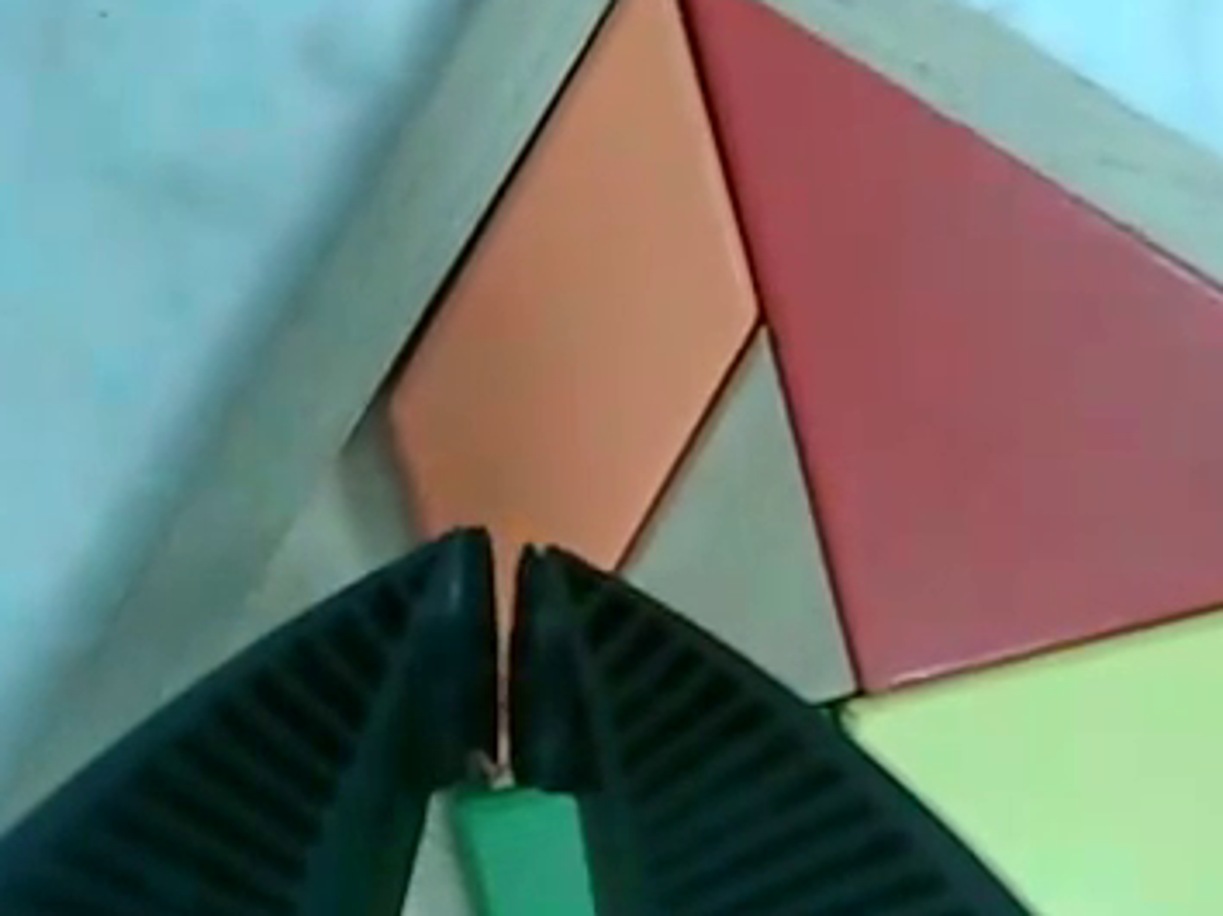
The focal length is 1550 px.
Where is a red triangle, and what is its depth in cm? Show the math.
Pixel: (1065, 444)
Opposite edges: (857, 665), (1124, 232)
Apparent size = √((1124 − 857)² + (665 − 232)²) = 509 px
Real size ≈ 4.6 cm
Distance = focal length × real size / apparent size = 1550 × 4.6 / 509 = 14.0 cm
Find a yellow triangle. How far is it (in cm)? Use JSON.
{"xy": [1179, 782], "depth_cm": 14.2}
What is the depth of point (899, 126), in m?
0.138
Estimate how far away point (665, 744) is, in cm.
9.9
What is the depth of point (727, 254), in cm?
13.8
